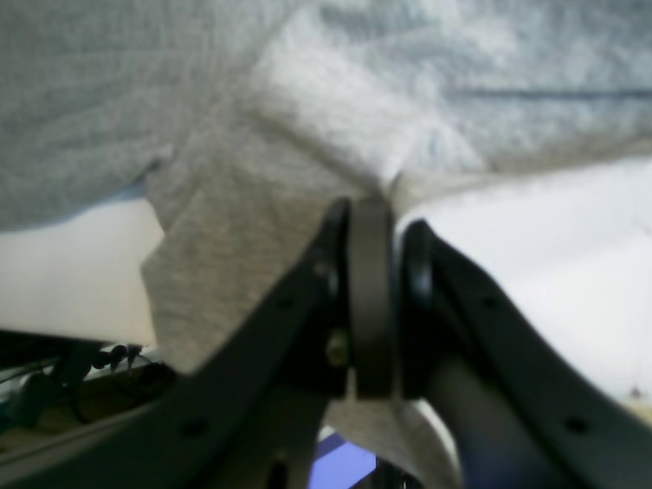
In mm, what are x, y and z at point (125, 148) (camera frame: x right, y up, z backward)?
(-79, 38, -204)

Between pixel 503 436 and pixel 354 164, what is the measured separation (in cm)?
8.8

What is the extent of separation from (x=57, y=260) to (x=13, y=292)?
4.9cm

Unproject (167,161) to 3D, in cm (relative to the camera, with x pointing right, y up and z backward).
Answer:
(-5.9, 3.1, -19.0)

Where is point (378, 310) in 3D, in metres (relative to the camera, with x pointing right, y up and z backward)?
(0.010, -0.013, -0.090)

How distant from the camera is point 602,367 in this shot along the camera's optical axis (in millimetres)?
111

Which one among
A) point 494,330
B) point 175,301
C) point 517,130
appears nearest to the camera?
point 494,330

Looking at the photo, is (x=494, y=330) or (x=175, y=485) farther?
(x=494, y=330)

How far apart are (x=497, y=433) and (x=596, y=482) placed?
20mm

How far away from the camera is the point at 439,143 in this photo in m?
0.128

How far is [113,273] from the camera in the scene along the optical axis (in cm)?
22.8

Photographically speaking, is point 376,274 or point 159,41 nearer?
point 376,274

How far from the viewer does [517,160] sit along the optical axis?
118mm

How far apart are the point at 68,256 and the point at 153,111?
0.093m

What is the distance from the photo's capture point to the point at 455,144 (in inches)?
4.96

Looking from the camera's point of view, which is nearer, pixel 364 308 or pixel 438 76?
pixel 364 308

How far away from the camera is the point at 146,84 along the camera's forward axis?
0.201 meters

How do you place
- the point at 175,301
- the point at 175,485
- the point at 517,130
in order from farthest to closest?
1. the point at 175,301
2. the point at 517,130
3. the point at 175,485

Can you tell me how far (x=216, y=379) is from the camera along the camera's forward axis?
0.068m

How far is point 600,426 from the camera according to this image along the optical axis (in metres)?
0.053

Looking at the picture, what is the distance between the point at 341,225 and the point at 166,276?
9.4 cm

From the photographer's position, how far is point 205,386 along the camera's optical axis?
6.7cm

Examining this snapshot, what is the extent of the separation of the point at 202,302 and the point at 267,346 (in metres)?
0.102
